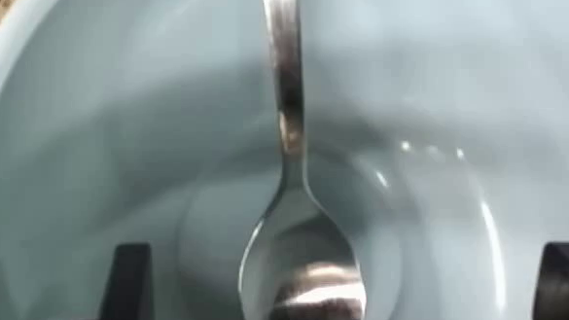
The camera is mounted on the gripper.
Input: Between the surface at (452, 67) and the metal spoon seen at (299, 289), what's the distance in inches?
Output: My estimate is 3 inches.
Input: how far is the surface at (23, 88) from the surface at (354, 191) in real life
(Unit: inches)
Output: Somewhere around 5 inches.
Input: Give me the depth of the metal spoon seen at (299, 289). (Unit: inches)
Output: The camera is 8 inches from the metal spoon seen at (299, 289).
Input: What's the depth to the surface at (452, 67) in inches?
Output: I'd say 9 inches.
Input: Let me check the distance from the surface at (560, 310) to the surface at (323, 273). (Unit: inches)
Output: Just about 3 inches.
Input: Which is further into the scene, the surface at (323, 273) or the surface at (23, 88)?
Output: The surface at (323, 273) is more distant.
